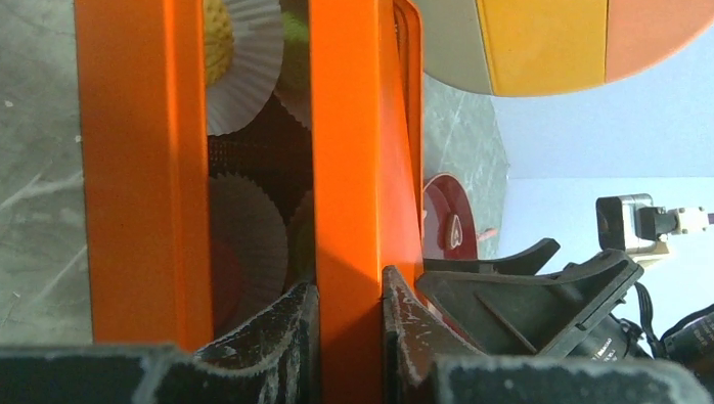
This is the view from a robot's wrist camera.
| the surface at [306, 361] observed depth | 7.0 cm. |
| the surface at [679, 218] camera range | 28.5 cm. |
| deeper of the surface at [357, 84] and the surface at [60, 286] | The surface at [60, 286]. |
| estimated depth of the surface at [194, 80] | 13.8 cm. |
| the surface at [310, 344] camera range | 8.0 cm. |
